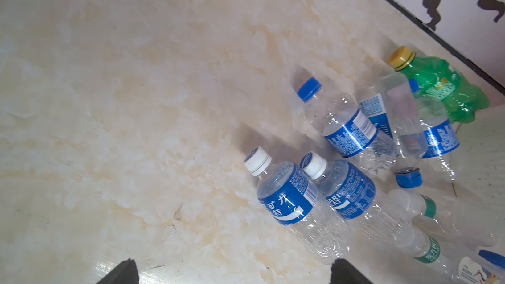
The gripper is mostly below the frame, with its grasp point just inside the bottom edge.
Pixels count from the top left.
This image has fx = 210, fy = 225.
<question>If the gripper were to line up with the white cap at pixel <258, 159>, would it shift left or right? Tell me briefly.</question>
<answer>Pretty sure it's right.</answer>
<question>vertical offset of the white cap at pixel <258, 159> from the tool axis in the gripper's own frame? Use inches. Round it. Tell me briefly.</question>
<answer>Shift 1 in down.</answer>
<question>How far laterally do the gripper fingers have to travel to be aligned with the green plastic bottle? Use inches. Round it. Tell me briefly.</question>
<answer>13 in right, approximately.</answer>
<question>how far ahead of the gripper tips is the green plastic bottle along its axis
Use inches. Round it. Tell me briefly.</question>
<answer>Around 10 in to go.</answer>
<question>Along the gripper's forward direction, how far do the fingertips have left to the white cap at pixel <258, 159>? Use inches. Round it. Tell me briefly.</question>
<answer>Looks like 6 in.</answer>
